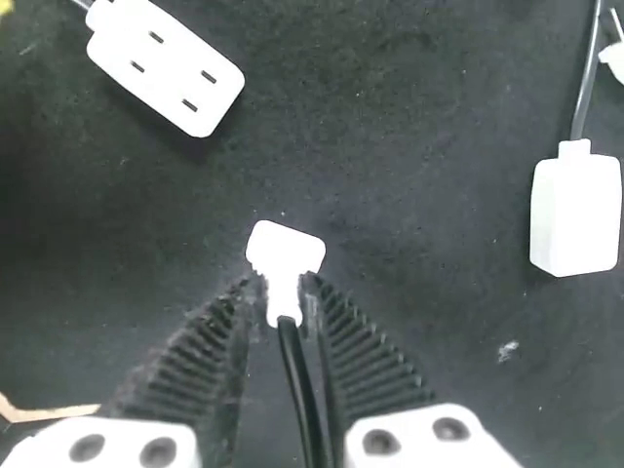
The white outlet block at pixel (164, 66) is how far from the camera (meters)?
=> Its depth is about 0.160 meters.
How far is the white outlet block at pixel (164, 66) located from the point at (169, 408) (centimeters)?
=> Somewhere around 12.3 centimeters.
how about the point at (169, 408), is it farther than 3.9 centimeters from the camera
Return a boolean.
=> true
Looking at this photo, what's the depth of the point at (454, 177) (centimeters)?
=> 19.2 centimeters from the camera.
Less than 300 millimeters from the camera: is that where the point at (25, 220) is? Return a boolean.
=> true
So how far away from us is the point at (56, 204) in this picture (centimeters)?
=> 18.1 centimeters from the camera.
